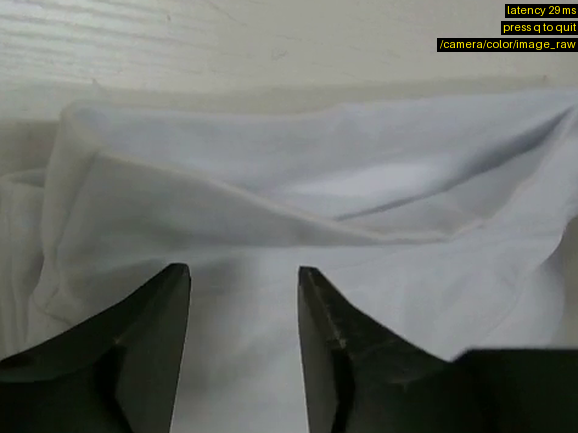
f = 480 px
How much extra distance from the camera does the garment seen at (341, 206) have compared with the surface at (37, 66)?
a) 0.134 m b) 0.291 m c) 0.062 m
c
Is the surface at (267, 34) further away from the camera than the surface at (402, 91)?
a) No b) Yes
a
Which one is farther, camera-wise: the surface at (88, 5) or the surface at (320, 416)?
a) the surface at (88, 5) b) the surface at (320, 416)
a
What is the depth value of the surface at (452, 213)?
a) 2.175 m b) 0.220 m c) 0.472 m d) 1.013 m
b
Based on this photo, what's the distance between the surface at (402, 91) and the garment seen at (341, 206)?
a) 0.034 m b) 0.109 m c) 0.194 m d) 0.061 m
d
